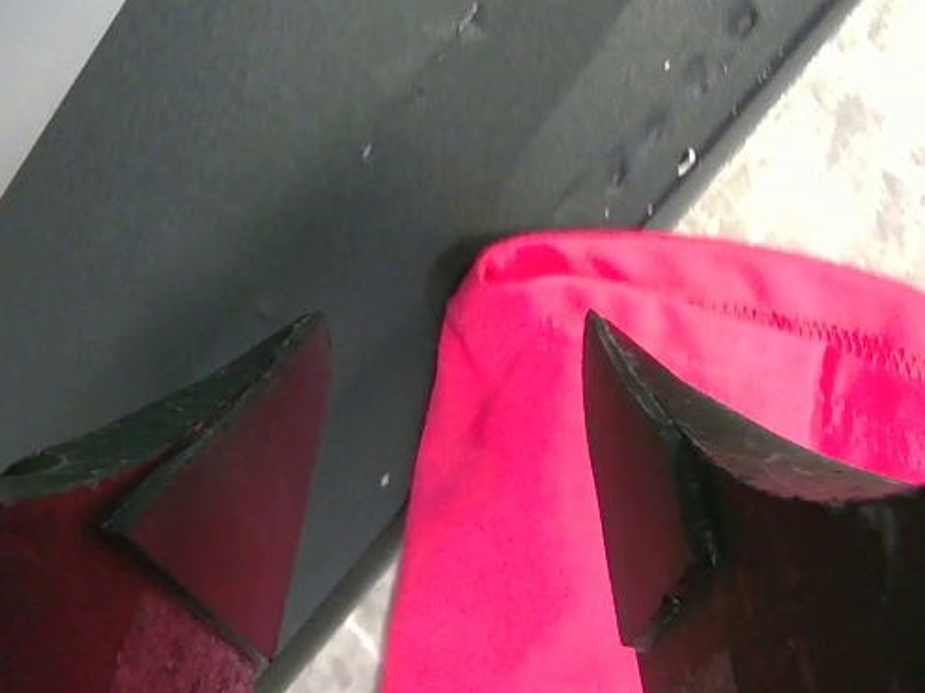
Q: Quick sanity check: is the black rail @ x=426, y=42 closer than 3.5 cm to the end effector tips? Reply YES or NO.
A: NO.
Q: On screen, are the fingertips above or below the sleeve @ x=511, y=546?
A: Above.
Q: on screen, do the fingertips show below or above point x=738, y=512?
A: Above.
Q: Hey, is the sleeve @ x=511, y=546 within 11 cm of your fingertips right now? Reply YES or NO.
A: YES.
